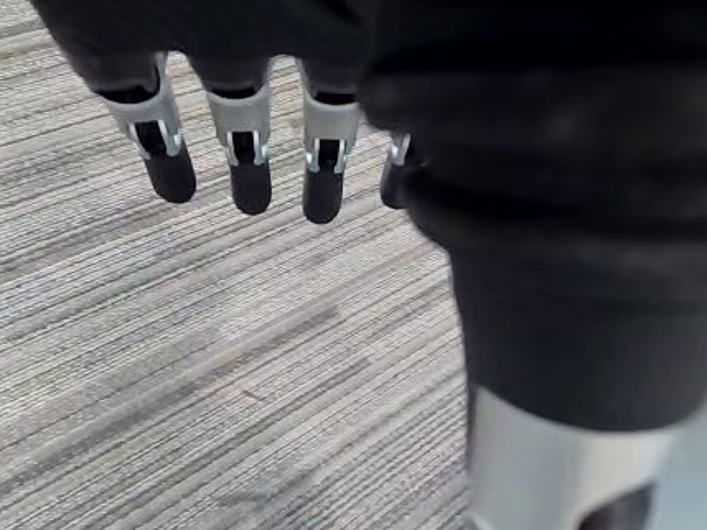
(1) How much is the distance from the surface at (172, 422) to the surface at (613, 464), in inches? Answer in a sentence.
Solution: Between the surface at (172, 422) and the surface at (613, 464), the distance is 17.6 inches.
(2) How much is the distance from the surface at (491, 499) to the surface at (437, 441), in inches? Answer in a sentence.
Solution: Between the surface at (491, 499) and the surface at (437, 441), the distance is 18.8 inches.
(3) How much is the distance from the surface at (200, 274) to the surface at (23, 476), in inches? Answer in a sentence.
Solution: Between the surface at (200, 274) and the surface at (23, 476), the distance is 9.6 inches.
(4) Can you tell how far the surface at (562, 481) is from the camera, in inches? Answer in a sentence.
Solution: The depth at the surface at (562, 481) is 3.7 inches.
